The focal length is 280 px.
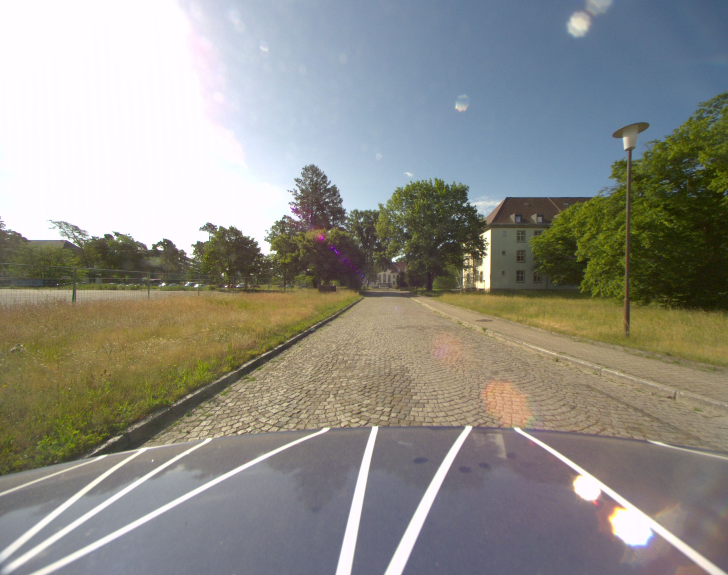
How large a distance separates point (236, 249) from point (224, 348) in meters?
46.2

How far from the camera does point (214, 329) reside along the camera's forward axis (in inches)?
300

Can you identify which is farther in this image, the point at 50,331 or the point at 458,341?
the point at 458,341

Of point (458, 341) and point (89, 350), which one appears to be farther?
point (458, 341)

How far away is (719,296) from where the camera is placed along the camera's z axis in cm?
1377

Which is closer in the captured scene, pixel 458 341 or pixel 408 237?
pixel 458 341

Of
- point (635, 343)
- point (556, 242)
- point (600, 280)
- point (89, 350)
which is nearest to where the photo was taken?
point (89, 350)

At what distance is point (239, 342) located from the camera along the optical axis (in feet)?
22.1

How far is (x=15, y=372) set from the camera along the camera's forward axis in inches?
163

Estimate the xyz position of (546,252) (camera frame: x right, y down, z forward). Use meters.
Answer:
(26.10, -4.98, 38.33)

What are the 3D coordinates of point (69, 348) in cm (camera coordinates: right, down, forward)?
(-520, 108, 513)

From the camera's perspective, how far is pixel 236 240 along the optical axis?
49.3 meters

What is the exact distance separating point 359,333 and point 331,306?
26.9 ft

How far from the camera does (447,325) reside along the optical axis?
11.7m

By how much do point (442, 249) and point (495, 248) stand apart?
12.1 m

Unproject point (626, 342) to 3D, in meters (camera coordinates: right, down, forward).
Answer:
(6.30, 1.33, 6.36)

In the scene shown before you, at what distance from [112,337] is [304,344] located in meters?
4.37

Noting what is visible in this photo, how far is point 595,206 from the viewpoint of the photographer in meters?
17.5

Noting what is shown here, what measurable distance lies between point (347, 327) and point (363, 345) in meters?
3.80

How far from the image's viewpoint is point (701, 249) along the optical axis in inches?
586

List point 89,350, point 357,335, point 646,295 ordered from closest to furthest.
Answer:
point 89,350 → point 357,335 → point 646,295

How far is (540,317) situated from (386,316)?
709cm

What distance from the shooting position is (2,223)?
73.6 meters
